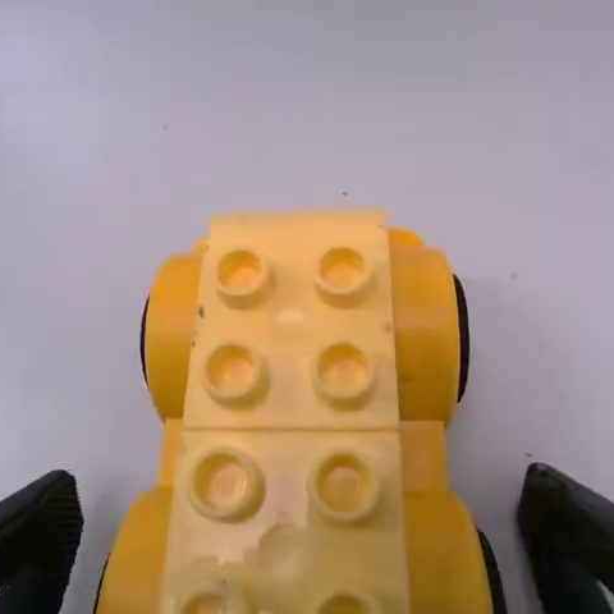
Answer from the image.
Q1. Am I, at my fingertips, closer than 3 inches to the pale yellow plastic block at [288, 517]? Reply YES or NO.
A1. YES.

